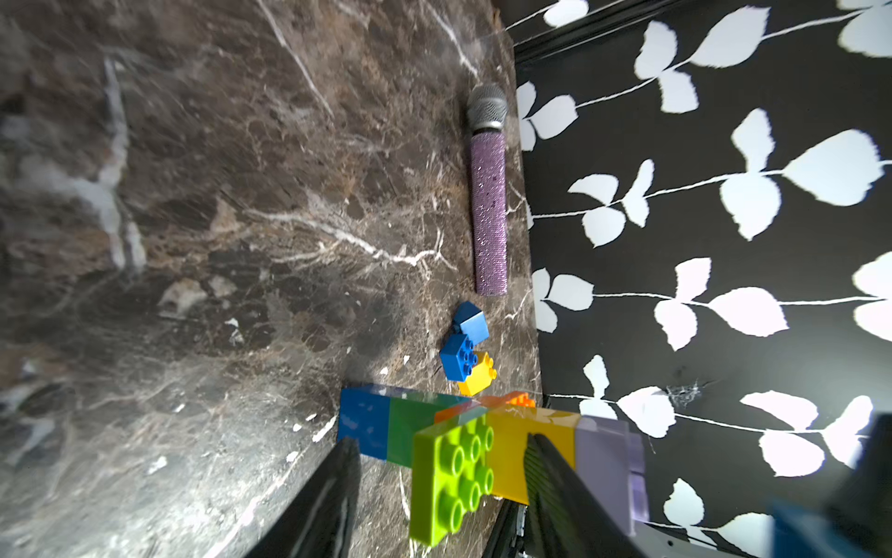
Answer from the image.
Is the yellow brick at 512,421 located on the left relative to the gripper in this image? Reply YES or NO.
Answer:
NO
How far must the end effector move forward until its tips are level with the glittery pink microphone at 488,103 in cm? A rough figure will do. Number only.
Answer:
35
Should the end effector go left or right so it's aligned with the glittery pink microphone at 488,103?
Answer:
right
How big is the gap between the gripper tips and the green toy block at 453,477 in cm? A rough figure will do. Number only.
Answer:
2
Seen from my wrist camera, is the glittery pink microphone at 488,103 above or below my line, and how far in cm? A rough figure will do. Number only. Use signs: + is down.
Answer:
-9
What depth would a depth sensor at the camera report for the yellow brick at 512,421 in cm? A rough figure will do. Number only.
Answer:
13
